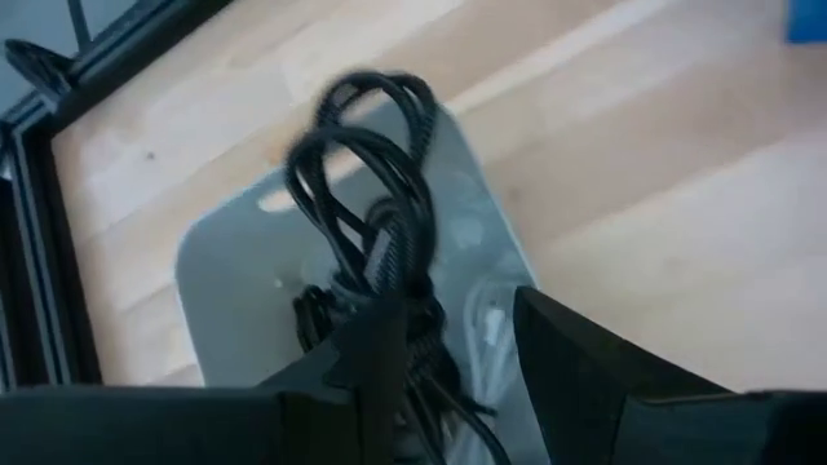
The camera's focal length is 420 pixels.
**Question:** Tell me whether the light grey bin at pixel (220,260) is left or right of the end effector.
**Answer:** Left

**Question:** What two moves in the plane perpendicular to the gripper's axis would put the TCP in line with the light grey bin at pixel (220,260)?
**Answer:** Left: 10.3 cm / down: 2.2 cm

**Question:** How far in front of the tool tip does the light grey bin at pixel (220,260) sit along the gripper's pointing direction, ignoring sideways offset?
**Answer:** 8.3 cm

